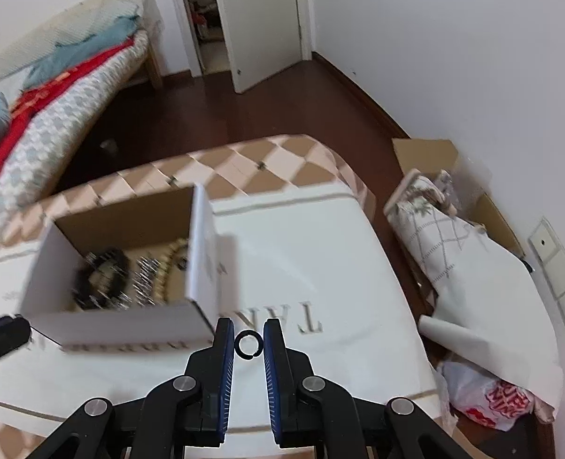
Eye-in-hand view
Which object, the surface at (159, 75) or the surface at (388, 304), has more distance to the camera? the surface at (159, 75)
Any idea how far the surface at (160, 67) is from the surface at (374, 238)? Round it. about 224 centimeters
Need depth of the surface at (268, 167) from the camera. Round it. about 37 centimeters
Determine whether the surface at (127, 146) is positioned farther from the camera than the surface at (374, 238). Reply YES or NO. YES
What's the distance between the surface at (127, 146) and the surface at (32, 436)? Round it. about 149 centimeters
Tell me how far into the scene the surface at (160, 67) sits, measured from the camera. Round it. about 184 centimeters
